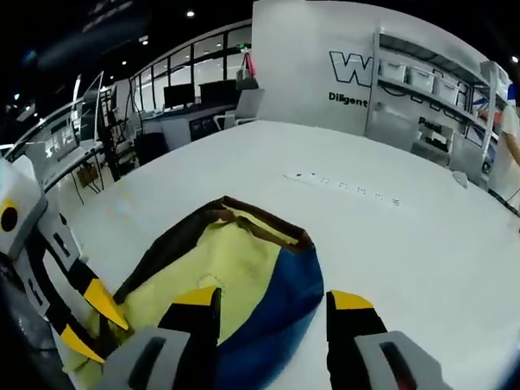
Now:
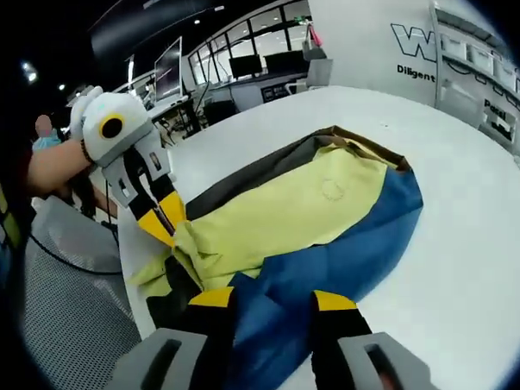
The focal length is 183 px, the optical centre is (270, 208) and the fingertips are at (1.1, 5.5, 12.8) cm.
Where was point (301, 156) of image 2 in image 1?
[187, 238]
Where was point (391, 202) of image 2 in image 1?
[281, 299]
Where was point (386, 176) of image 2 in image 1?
[278, 262]
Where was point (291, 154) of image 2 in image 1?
[176, 236]
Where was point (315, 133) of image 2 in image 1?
[203, 207]
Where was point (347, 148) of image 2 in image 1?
[239, 222]
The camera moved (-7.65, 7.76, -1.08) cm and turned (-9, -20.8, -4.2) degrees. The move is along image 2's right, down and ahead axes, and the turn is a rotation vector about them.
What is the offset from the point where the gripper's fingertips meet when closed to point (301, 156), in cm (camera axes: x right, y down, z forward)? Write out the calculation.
Match in image 1: (187, 238)
Lens distortion: too large to triangulate
Depth by eye ~ 26.8 cm
Right of the camera ~ 4.8 cm
Down from the camera ~ -7.9 cm
Offset = (right, down, depth) - fingertips = (4.8, -7.9, 26.8) - (1.1, 5.5, 12.8) = (3.7, -13.4, 14.0) cm
Between the fingers? no
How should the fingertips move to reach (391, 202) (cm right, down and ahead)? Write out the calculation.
Match in image 1: (281, 299)
Lens distortion: too large to triangulate
Depth by eye ~ 18.2 cm
Right of the camera ~ 14.5 cm
Down from the camera ~ -0.7 cm
Offset = (right, down, depth) - fingertips = (14.5, -0.7, 18.2) - (1.1, 5.5, 12.8) = (13.4, -6.2, 5.4) cm
Between the fingers? no
